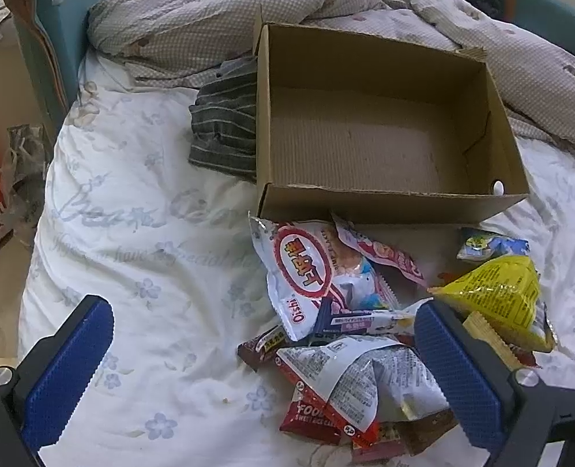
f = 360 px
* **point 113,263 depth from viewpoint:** 0.305 m.
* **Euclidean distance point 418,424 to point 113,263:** 0.296 m.
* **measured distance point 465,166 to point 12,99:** 0.935 m.
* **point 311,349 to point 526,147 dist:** 0.510 m.
